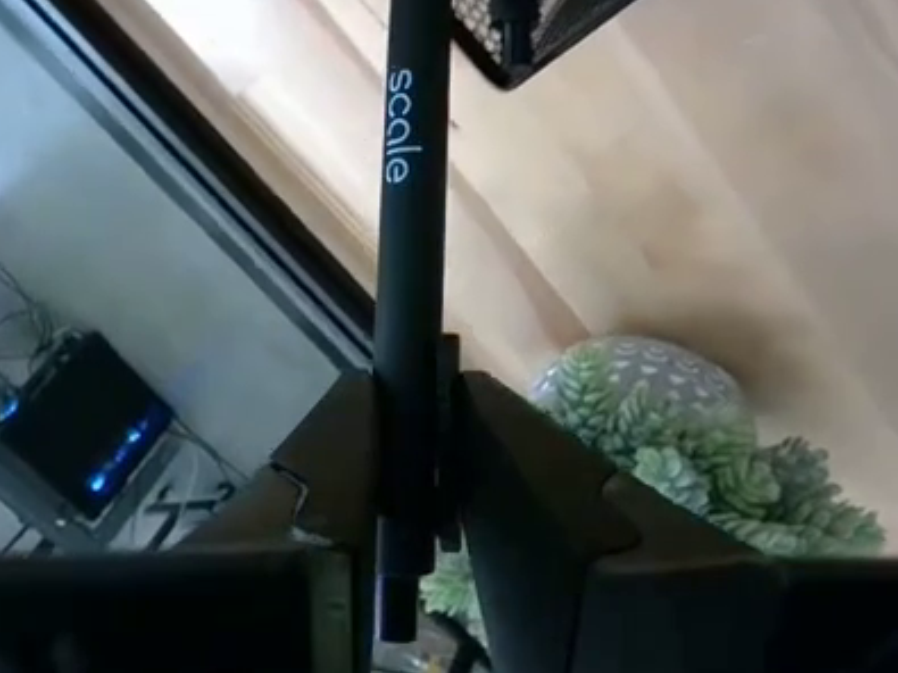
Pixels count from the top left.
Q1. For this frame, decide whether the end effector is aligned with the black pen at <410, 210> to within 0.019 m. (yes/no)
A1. No

